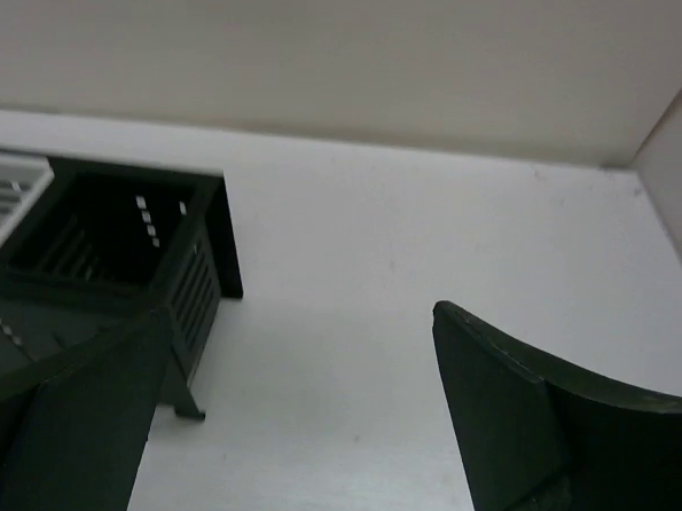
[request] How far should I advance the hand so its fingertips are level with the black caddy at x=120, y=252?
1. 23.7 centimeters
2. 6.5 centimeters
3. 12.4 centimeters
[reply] 3. 12.4 centimeters
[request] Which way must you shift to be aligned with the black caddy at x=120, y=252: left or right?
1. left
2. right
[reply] 1. left
